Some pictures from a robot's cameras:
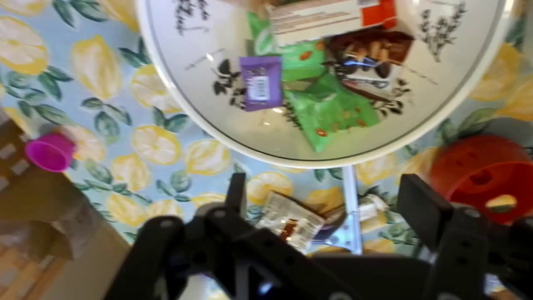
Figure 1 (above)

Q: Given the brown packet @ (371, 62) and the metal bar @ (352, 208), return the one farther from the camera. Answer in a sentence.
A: Between the brown packet @ (371, 62) and the metal bar @ (352, 208), the more distant from the lens is the metal bar.
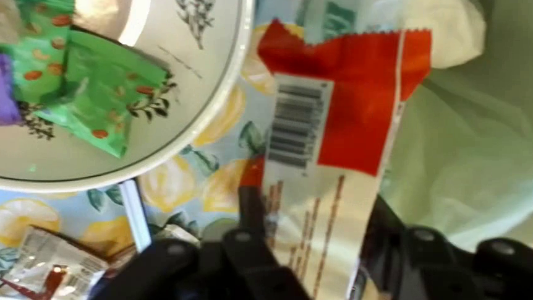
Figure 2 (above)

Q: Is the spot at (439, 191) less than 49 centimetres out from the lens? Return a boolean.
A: True
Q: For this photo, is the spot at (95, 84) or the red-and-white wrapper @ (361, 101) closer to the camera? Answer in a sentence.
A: The nearer to the camera, of the spot at (95, 84) and the red-and-white wrapper @ (361, 101), is the red-and-white wrapper @ (361, 101).
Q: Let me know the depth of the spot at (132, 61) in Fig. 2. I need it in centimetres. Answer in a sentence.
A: The camera sees the spot at (132, 61) in Fig. 2 at a depth of 38.1 centimetres.
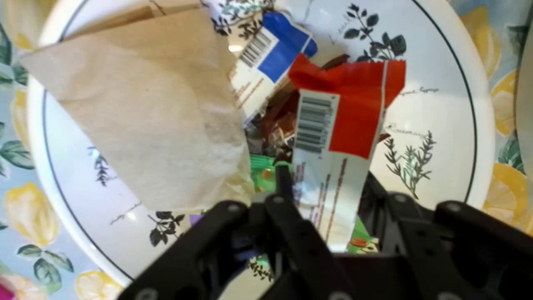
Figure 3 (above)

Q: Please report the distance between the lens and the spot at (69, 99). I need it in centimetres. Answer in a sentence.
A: In camera coordinates, the spot at (69, 99) has a depth of 21.9 centimetres.
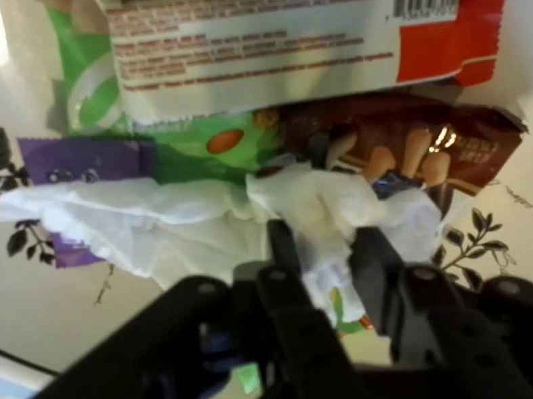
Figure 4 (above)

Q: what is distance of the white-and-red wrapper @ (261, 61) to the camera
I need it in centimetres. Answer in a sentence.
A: By my estimate, the white-and-red wrapper @ (261, 61) is 15.1 centimetres from the camera.
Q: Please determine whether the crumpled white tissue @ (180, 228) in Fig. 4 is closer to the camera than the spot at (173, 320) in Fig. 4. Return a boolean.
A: False
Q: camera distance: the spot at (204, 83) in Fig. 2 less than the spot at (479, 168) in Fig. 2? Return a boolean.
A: False
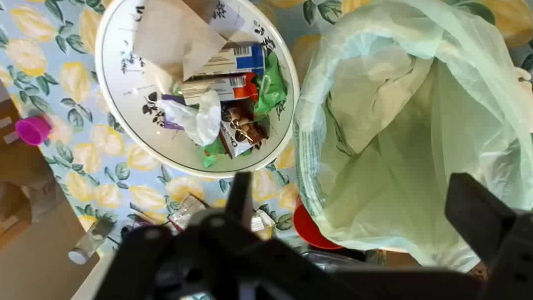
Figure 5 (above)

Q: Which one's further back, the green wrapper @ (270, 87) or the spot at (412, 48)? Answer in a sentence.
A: Given the green wrapper @ (270, 87) and the spot at (412, 48), the farther one from the lens is the green wrapper @ (270, 87).
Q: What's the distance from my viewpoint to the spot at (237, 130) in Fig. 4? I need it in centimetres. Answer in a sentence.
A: Looking through the camera, the spot at (237, 130) in Fig. 4 is about 17.7 centimetres away.
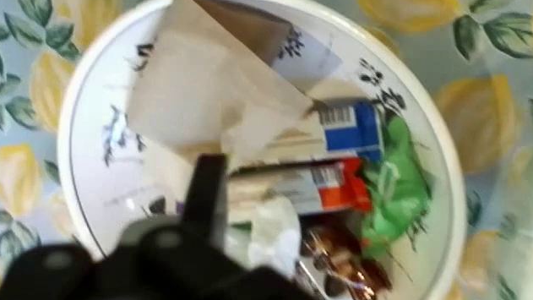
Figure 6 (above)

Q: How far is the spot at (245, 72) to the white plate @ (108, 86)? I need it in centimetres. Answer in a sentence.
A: The direct distance between the spot at (245, 72) and the white plate @ (108, 86) works out to 13.4 centimetres.
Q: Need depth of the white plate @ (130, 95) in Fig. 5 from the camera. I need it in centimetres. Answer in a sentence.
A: The white plate @ (130, 95) in Fig. 5 is at a depth of 63.7 centimetres.
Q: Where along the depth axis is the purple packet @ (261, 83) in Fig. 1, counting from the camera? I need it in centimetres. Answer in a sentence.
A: The purple packet @ (261, 83) in Fig. 1 has a depth from the camera of 35.0 centimetres.
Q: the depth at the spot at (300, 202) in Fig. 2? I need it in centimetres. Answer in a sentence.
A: The estimated depth of the spot at (300, 202) in Fig. 2 from the camera is 15.1 centimetres.
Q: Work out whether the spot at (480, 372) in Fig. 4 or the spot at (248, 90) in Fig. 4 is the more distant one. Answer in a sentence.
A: Checking the spot at (480, 372) in Fig. 4 against the spot at (248, 90) in Fig. 4, the farther from the camera turns out to be the spot at (248, 90) in Fig. 4.
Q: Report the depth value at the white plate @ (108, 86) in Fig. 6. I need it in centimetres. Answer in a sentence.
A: The scene depth at the white plate @ (108, 86) in Fig. 6 is 51.2 centimetres.
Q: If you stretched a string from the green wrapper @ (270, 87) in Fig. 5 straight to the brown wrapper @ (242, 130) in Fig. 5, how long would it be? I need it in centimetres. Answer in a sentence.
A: As the crow flies, the green wrapper @ (270, 87) in Fig. 5 to the brown wrapper @ (242, 130) in Fig. 5 is 9.3 centimetres.
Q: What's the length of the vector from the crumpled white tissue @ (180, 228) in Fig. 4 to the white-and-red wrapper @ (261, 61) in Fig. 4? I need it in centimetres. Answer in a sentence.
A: The crumpled white tissue @ (180, 228) in Fig. 4 and the white-and-red wrapper @ (261, 61) in Fig. 4 sit about 6.8 centimetres from each other.
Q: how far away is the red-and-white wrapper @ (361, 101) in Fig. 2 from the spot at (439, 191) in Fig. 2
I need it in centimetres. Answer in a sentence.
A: The real-world distance between the spot at (439, 191) in Fig. 2 and the red-and-white wrapper @ (361, 101) in Fig. 2 is approximately 17.4 centimetres.
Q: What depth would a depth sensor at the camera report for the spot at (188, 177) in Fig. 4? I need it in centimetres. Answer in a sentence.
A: The spot at (188, 177) in Fig. 4 lies at roughly 18.5 centimetres from the camera.
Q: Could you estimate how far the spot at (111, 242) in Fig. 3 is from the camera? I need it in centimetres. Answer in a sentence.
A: The distance between the lens and the spot at (111, 242) in Fig. 3 is 27.9 centimetres.
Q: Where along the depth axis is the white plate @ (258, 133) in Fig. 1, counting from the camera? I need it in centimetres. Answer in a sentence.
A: The picture puts the white plate @ (258, 133) in Fig. 1 at a depth of 38.4 centimetres.
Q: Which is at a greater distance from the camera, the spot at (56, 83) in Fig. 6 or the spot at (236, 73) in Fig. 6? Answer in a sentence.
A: Between the spot at (56, 83) in Fig. 6 and the spot at (236, 73) in Fig. 6, the greater distance from the camera belongs to the spot at (56, 83) in Fig. 6.
